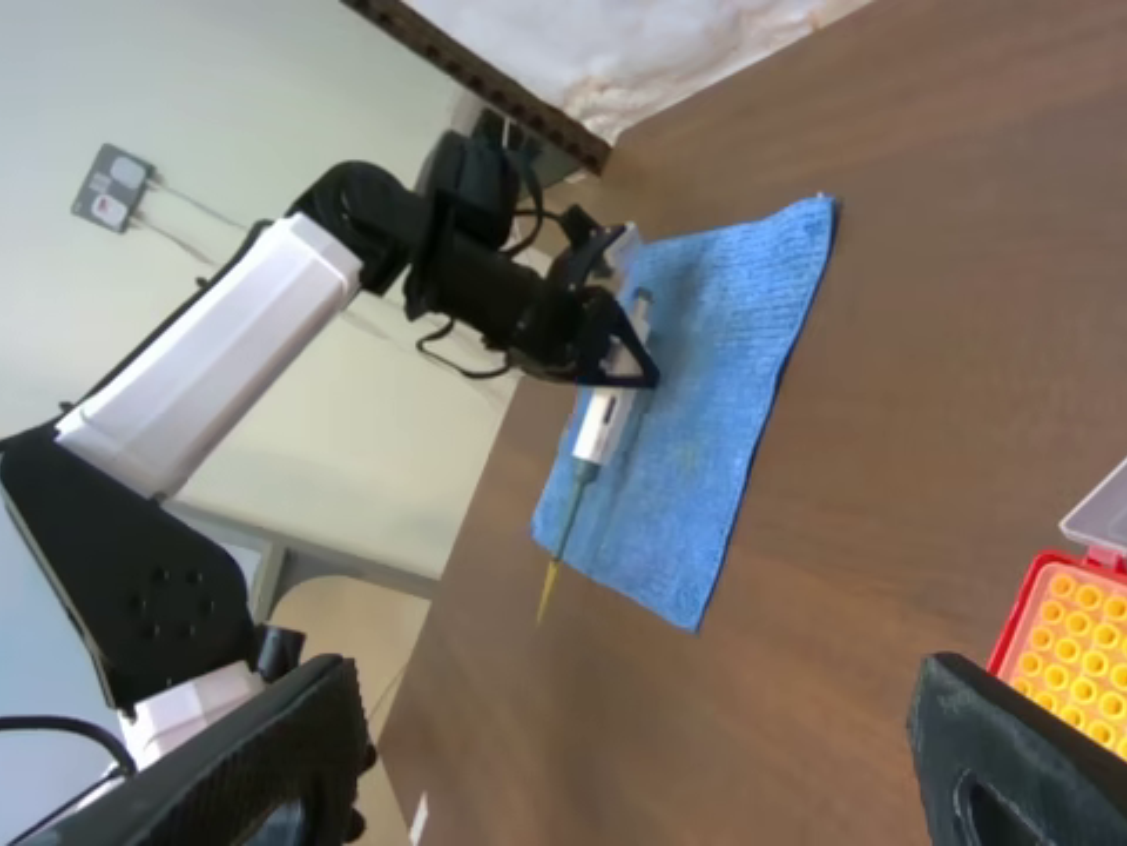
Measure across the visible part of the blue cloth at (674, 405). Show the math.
Actual size: about 30.8 cm
Opposite edges: (610, 589), (738, 223)
Size in the image = sqrt((738 - 610)^2 + (589 - 223)^2) = 388 px
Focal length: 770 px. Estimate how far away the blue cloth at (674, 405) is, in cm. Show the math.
Depth = focal length * actual size / size in the image = 770 * 30.8 / 388 = 61.1 cm
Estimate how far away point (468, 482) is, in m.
1.78
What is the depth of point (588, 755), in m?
0.54
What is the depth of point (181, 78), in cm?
141.0
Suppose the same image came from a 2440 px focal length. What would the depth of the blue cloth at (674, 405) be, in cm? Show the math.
Depth = focal length * actual size / size in the image = 2440 * 30.8 / 388 = 193.7 cm
